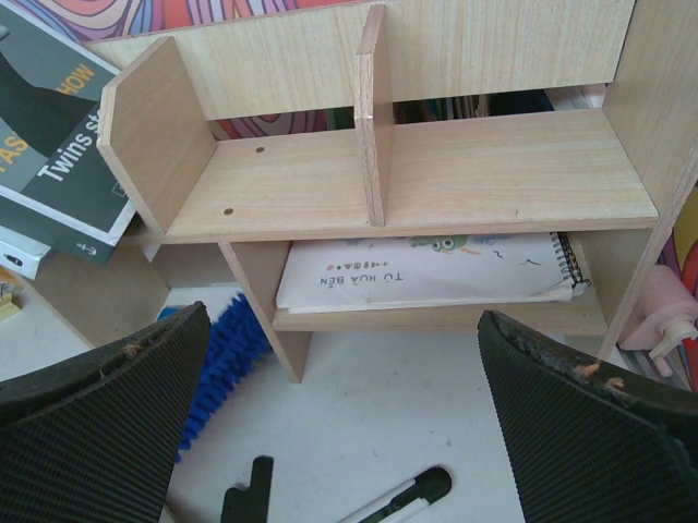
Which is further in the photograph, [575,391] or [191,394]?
[191,394]

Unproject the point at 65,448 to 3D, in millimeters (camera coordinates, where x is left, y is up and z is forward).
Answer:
(50, -32, 75)

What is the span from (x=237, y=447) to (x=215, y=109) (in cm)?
36.1

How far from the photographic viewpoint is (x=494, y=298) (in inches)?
15.56

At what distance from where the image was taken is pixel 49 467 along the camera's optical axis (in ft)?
0.234

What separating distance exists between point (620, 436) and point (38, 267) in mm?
385

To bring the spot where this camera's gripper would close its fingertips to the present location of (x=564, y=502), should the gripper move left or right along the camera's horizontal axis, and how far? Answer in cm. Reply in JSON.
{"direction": "right", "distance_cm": 4.8}

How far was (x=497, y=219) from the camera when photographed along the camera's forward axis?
304 mm

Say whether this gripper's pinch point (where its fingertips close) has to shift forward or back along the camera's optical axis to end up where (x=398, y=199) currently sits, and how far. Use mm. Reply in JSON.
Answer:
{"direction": "forward", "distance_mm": 187}

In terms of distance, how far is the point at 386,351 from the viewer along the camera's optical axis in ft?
1.758

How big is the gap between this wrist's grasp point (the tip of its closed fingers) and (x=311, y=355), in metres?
0.413

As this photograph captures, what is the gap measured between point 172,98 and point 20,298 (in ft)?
1.851

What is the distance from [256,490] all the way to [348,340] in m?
0.202

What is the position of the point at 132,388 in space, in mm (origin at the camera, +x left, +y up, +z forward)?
(49, -28, 97)

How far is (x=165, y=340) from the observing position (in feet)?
0.375

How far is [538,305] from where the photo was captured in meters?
0.393

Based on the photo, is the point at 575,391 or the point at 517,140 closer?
the point at 575,391

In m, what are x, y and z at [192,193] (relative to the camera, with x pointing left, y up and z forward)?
(0.143, 0.067, 0.396)

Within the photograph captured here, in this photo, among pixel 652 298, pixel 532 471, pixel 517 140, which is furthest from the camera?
pixel 652 298

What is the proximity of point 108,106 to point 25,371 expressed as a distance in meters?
0.501

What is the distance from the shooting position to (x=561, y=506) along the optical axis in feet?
0.308

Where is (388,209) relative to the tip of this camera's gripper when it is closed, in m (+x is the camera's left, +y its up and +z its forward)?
(-0.033, 0.060, 0.181)

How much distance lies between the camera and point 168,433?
4.62 inches

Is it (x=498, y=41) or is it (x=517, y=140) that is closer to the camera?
(x=498, y=41)

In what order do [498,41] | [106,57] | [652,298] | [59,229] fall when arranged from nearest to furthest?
1. [59,229]
2. [498,41]
3. [106,57]
4. [652,298]

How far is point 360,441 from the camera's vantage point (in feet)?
1.520

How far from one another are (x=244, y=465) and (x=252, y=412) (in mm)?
61
